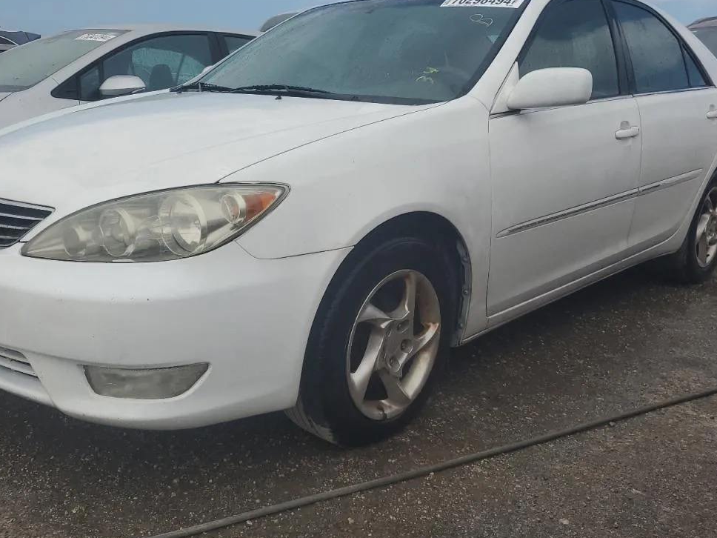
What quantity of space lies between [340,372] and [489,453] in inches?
23.5

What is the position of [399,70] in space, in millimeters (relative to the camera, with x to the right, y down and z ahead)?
(146, -712, 2897)

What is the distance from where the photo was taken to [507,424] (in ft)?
9.00

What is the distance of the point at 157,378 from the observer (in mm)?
2010

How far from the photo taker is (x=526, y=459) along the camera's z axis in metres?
2.53

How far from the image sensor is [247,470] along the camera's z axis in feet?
7.74

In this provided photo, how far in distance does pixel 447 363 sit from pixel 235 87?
4.50 feet

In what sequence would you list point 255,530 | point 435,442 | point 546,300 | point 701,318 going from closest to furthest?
1. point 255,530
2. point 435,442
3. point 546,300
4. point 701,318

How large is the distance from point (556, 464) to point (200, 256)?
51.0 inches

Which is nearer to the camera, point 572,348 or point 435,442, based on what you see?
point 435,442

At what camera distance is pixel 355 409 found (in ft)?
7.77

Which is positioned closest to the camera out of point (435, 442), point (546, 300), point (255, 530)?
point (255, 530)

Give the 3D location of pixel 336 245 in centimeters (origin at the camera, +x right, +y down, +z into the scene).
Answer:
(-6, -6, 216)

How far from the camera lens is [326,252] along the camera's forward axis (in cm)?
214

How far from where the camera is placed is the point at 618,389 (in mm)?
3086

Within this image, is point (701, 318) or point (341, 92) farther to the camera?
point (701, 318)

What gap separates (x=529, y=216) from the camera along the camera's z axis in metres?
2.85

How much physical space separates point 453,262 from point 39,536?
1484mm

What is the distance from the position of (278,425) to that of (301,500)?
0.44 metres

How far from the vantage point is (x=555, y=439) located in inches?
105

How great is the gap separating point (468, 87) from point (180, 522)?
1658 mm

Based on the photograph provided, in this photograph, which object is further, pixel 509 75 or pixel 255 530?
pixel 509 75

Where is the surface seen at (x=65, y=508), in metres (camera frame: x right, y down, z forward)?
(-0.79, 0.65, 2.13)
